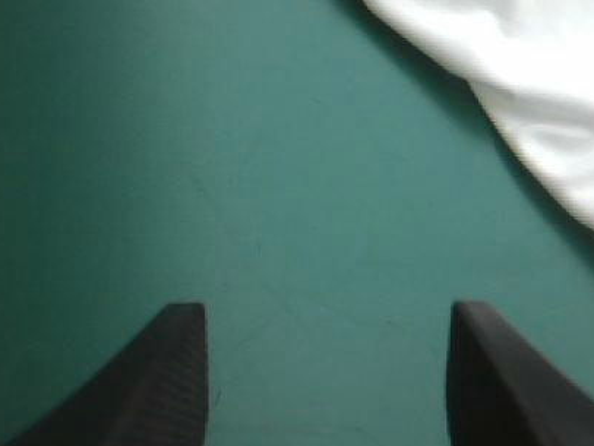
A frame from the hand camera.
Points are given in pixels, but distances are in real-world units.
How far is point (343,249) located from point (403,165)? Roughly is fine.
2 inches
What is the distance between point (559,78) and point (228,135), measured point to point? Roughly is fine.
6 inches
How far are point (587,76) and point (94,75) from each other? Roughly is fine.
9 inches
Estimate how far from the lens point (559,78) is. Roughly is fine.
13 inches
